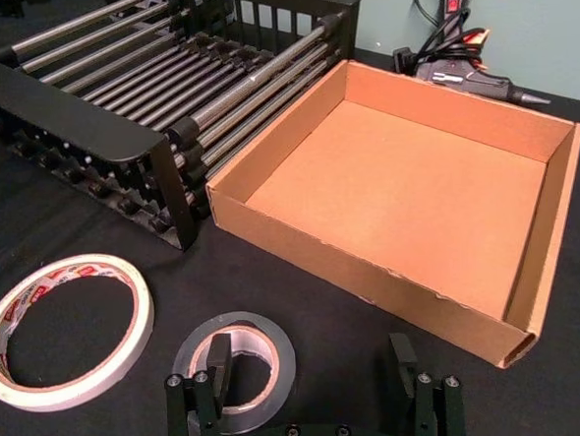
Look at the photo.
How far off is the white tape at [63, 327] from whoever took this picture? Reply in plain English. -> Close to 9.0 in.
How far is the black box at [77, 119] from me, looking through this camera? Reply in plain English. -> The depth is 8.6 in.
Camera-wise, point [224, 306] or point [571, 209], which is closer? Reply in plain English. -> Pretty sure it's point [224, 306].
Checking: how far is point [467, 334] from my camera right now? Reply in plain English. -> 7.9 in, roughly.
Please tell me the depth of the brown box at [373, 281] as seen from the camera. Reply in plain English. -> The brown box at [373, 281] sits about 8.6 in away.
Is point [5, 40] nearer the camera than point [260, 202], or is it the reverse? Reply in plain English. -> Point [260, 202], it seems.
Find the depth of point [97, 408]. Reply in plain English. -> It's roughly 7.7 in from the lens.
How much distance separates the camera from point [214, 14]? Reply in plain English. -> Looks like 17.0 in.
